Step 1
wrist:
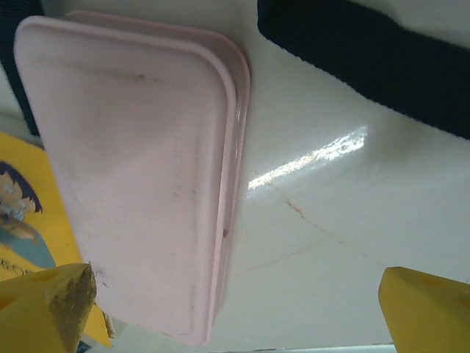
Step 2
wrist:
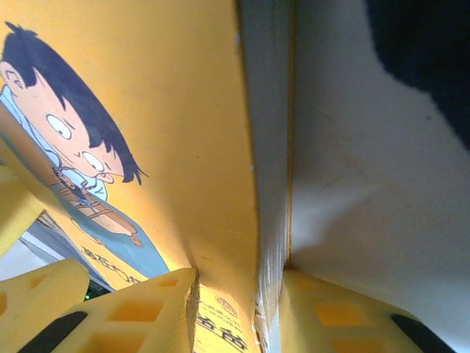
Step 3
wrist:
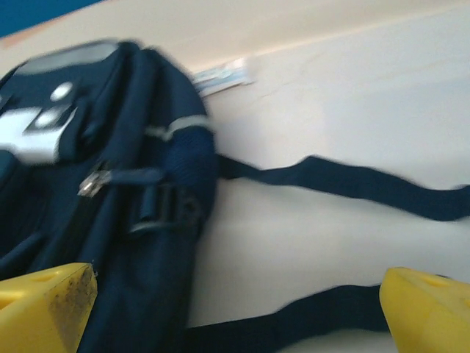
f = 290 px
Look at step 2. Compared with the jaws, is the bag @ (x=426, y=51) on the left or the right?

Right

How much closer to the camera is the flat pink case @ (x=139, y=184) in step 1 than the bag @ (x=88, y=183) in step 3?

2.6 centimetres

